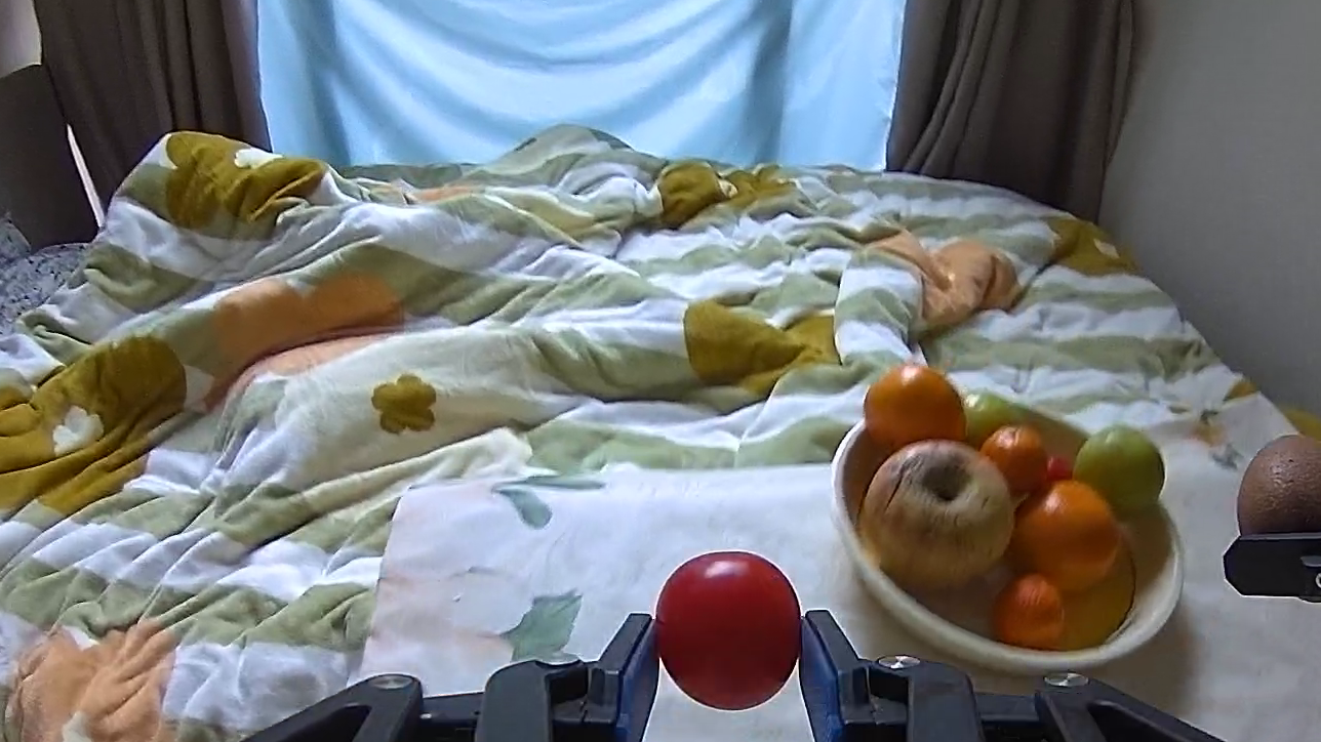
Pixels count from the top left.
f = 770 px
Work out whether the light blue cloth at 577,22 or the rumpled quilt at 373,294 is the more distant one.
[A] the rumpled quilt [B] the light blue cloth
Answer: [B]
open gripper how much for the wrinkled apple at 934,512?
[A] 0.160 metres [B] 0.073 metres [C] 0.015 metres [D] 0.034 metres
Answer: [B]
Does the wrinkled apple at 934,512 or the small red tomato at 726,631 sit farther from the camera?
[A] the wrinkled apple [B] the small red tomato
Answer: [A]
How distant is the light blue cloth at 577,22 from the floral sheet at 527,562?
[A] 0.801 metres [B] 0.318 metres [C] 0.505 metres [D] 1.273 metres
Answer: [D]
